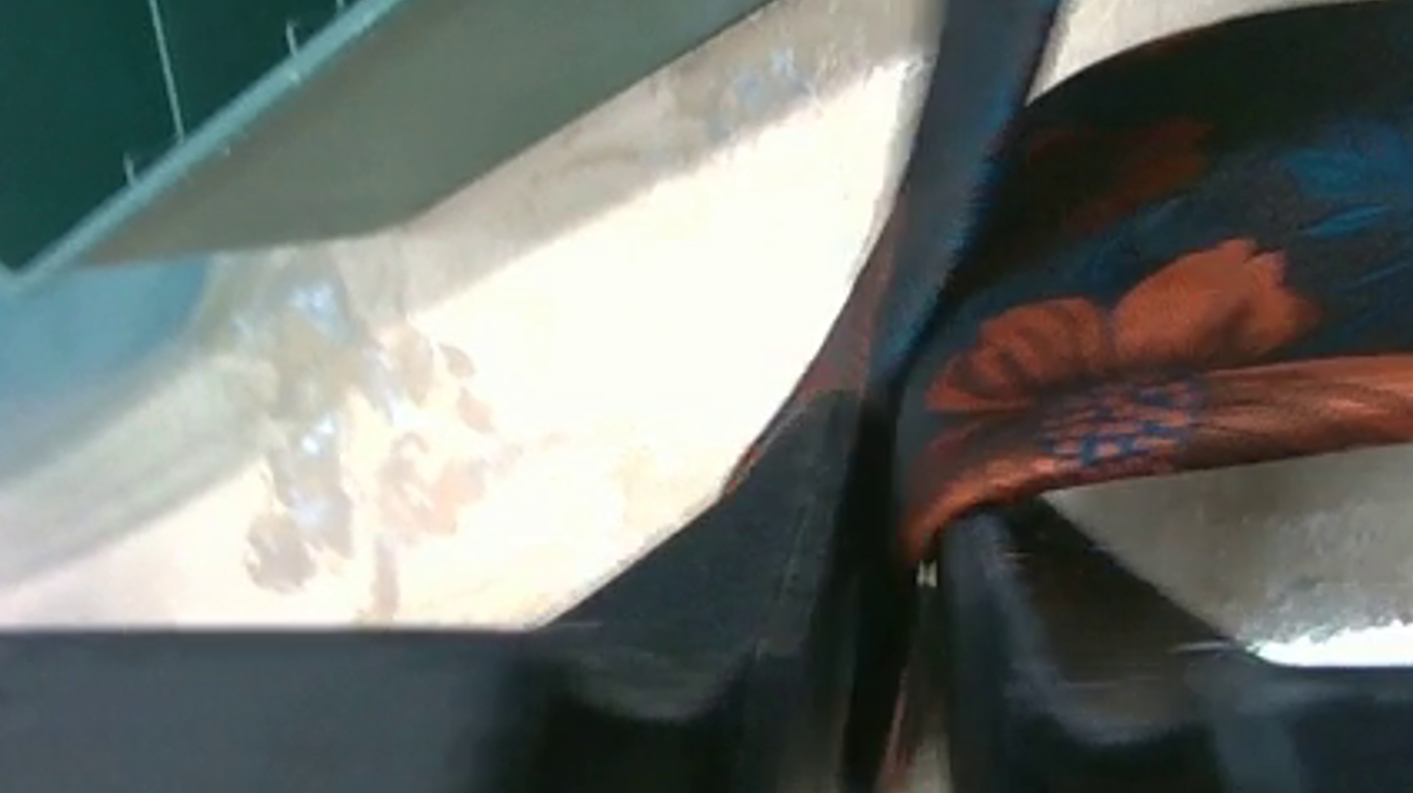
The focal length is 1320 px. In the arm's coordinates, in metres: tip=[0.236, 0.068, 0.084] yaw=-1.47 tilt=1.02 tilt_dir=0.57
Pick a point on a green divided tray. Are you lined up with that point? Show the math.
Green divided tray: at (214, 38)
Spot straight below the gripper: (1162, 368)
Error right in the picture ≈ -0.169 m
Error up in the picture ≈ 0.060 m
Picture right, in the arm's axes = (cos(yaw), sin(yaw)) = (cos(-1.47), sin(-1.47)) = (0.101, -0.995)
Picture up, in the arm's axes = (-sin(yaw), cos(yaw)) = (0.995, 0.101)
Move = error right × picture right + error up × picture up = -0.169 × (0.101, -0.995) + 0.060 × (0.995, 0.101) = (0.043, 0.174) m
New position = tip + move = (0.236, 0.068) + (0.043, 0.174) = (0.279, 0.242) m
Distance to move = √(0.043² + 0.174²) = 0.179 m
Lined up (within 0.02 m)? 0.179 ≥ 0.02, so no
